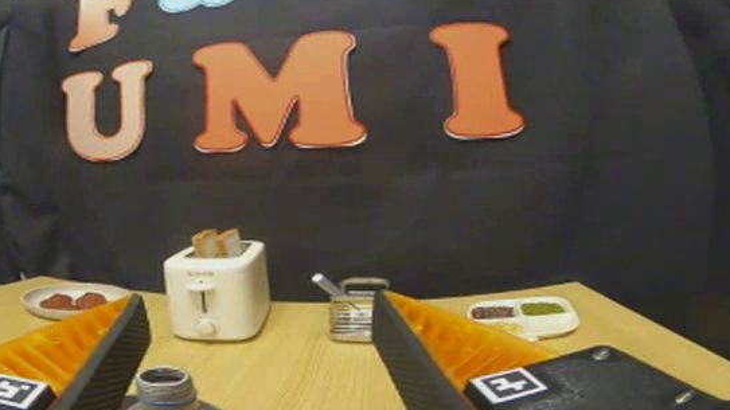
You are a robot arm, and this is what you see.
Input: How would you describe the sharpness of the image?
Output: Somewhat soft and slightly blurry.
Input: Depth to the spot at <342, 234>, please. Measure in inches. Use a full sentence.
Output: In camera coordinates, the spot at <342, 234> has a depth of 32.7 in.
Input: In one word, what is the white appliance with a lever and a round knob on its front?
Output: Toaster.
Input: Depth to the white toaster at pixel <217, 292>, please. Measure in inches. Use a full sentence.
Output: The distance from the camera to the white toaster at pixel <217, 292> is 22.4 in.
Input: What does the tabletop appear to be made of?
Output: The tabletop appears to be made of light-coloured wood.
